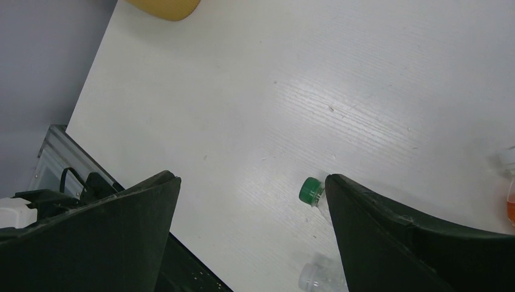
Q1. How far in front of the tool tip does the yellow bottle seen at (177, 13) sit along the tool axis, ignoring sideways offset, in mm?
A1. 376 millimetres

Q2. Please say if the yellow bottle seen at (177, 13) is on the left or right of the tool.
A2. Left

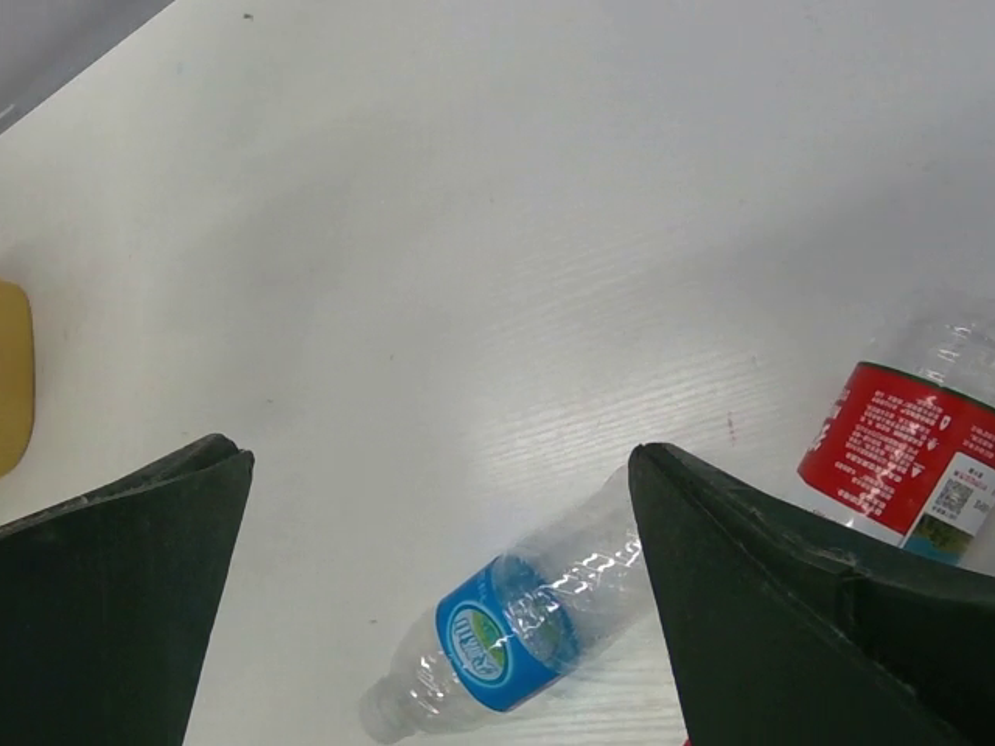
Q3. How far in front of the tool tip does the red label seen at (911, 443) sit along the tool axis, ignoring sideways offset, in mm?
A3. 51 millimetres

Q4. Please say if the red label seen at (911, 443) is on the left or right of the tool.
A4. Right

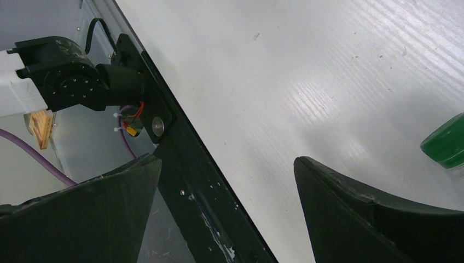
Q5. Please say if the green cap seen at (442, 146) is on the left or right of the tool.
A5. Right

